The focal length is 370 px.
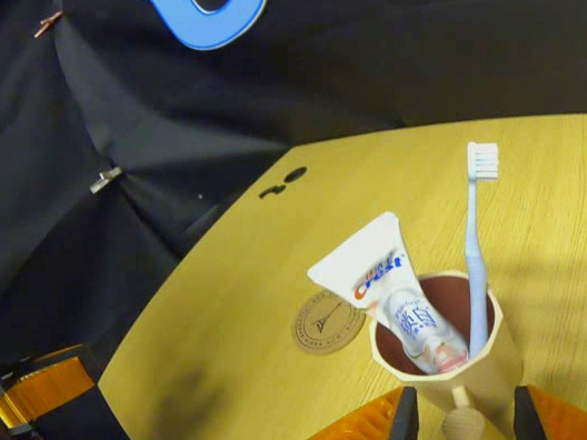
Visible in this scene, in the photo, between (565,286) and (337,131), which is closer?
(565,286)

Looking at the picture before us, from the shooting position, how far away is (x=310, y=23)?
50.7 cm

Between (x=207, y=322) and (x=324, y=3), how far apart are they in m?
0.557

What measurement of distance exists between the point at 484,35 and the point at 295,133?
19.01 inches

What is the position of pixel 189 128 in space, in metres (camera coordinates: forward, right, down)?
(0.954, -0.315, -0.278)

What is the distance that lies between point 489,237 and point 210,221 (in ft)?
3.032

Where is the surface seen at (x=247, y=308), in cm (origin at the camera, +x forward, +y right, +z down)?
(47.4, -6.9, 13.0)

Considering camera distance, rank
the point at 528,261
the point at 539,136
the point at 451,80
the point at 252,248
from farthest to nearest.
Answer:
the point at 252,248
the point at 451,80
the point at 539,136
the point at 528,261

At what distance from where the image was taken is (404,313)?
164 mm

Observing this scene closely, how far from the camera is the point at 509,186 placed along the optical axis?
35.8 cm

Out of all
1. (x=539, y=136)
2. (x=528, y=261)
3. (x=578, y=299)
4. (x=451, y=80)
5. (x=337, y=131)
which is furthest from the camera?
(x=337, y=131)

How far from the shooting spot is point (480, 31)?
372mm

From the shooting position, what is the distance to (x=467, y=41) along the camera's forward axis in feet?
1.302

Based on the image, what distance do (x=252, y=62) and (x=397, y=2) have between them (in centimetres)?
32.4

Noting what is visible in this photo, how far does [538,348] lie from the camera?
19.7 cm

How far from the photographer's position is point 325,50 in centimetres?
54.3

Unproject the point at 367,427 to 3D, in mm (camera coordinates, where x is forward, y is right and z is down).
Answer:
(107, 18, 83)

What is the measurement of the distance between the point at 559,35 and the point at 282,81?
49.2 cm

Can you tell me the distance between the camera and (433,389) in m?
0.147

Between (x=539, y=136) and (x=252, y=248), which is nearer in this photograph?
(x=539, y=136)

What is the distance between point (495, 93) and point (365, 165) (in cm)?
25.5

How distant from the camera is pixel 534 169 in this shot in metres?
0.355

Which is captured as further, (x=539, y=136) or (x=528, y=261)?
(x=539, y=136)
